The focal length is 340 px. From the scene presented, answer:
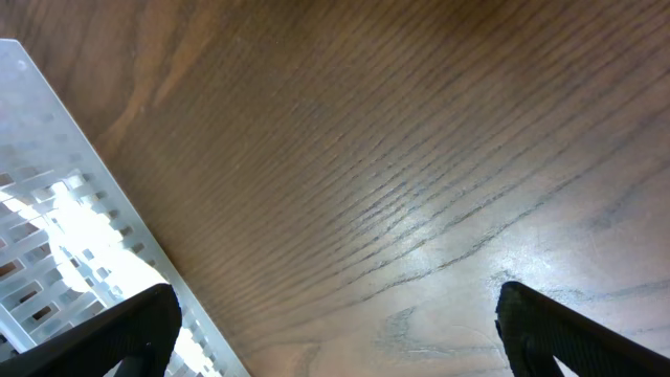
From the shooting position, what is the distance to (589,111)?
0.13m

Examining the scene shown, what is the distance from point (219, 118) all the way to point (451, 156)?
12.1 cm

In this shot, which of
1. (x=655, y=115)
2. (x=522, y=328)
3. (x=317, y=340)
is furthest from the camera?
(x=317, y=340)

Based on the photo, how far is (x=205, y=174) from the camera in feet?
0.66

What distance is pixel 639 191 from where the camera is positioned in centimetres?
13.7

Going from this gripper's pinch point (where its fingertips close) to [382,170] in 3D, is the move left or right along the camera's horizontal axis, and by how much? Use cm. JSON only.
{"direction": "right", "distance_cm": 2.5}

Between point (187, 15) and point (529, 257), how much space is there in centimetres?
20.3

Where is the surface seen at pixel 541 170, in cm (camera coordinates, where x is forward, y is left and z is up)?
(14.5, -9.0, 0.7)

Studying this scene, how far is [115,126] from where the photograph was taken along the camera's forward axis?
8.16 inches

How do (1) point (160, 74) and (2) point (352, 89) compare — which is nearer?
(2) point (352, 89)

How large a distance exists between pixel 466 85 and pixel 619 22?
0.05 m

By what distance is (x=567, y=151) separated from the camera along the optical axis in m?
0.14

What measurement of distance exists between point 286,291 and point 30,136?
175 mm

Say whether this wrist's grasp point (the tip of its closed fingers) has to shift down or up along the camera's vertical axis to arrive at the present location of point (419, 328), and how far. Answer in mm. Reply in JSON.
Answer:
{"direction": "down", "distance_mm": 48}

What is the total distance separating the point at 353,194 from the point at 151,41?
0.13 m

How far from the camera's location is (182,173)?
20.6cm

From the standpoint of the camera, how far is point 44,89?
207mm

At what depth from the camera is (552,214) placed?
0.15 meters

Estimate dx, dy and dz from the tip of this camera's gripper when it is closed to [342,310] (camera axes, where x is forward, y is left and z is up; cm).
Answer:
(11.6, -0.7, -4.2)

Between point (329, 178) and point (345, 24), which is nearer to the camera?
point (345, 24)

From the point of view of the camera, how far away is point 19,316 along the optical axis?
16.4 cm

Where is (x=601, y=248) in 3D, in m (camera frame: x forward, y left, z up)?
(0.150, -0.120, -0.028)

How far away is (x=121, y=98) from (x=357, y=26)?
14.5cm

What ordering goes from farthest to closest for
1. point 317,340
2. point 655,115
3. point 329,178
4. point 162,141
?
point 317,340 → point 162,141 → point 329,178 → point 655,115

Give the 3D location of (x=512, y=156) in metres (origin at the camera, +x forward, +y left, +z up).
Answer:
(0.146, -0.078, 0.013)

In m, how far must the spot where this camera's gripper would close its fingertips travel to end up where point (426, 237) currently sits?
0.09

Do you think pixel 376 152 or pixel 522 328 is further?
pixel 376 152
